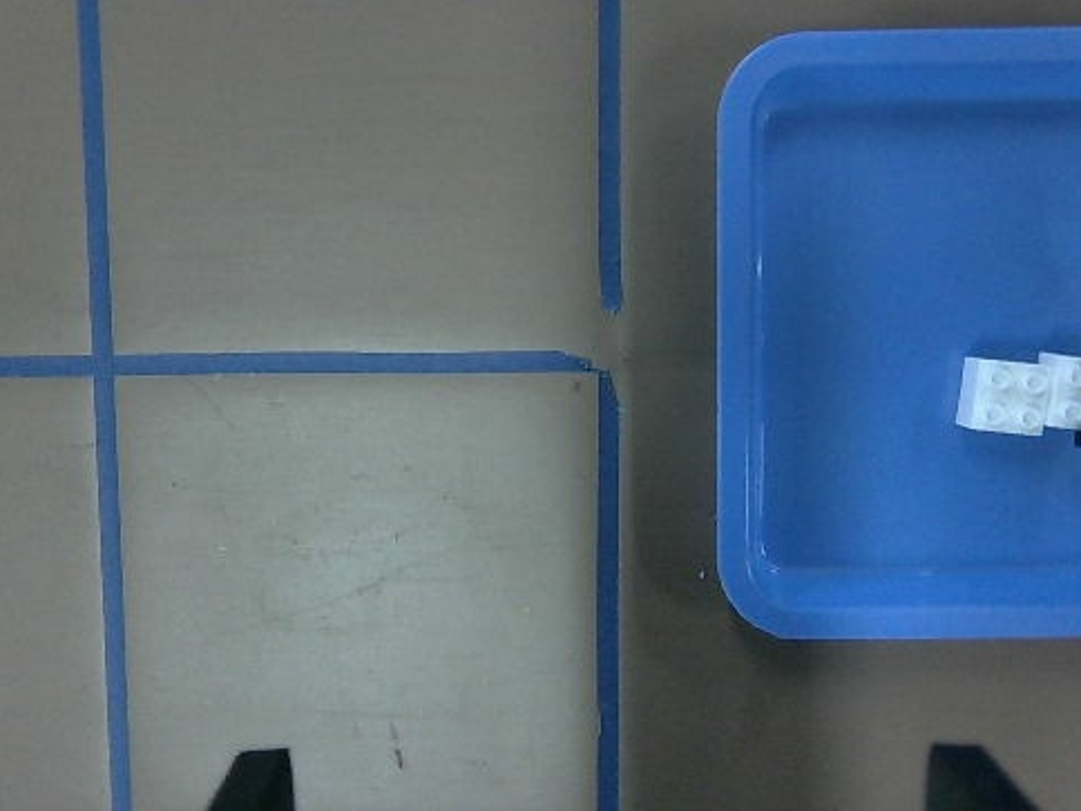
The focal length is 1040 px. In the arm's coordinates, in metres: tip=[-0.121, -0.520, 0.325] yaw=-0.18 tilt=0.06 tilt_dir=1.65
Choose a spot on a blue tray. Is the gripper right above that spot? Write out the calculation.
Blue tray: pixel (939, 197)
Where the gripper would land: (579, 470)
Offset right in the image ≈ 0.168 m
Offset up in the image ≈ 0.123 m
Image right, in the arm's axes = (cos(yaw), sin(yaw)) = (cos(-0.18), sin(-0.18)) = (0.984, -0.179)
Image up, in the arm's axes = (-sin(yaw), cos(yaw)) = (0.179, 0.984)
Move = offset right × image right + offset up × image up = 0.168 × (0.984, -0.179) + 0.123 × (0.179, 0.984) = (0.187, 0.091) m
Goal = tip + move = (-0.121, -0.520) + (0.187, 0.091) = (0.066, -0.429) m
Length of the move = √(0.187² + 0.091²) = 0.208 m
Lined up (within 0.02 m)? 0.208 ≥ 0.02, so no
